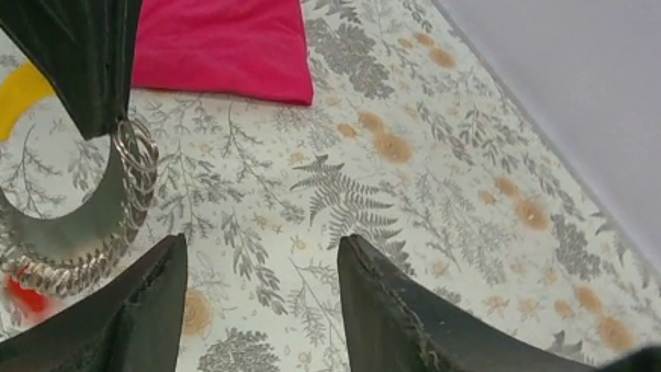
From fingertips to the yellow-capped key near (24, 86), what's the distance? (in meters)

Close to 0.162 meters.

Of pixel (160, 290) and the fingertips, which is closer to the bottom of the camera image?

Pixel (160, 290) is closer to the bottom edge than the fingertips.

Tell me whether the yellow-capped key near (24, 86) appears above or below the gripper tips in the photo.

In the photo, the yellow-capped key near (24, 86) is above the gripper tips.

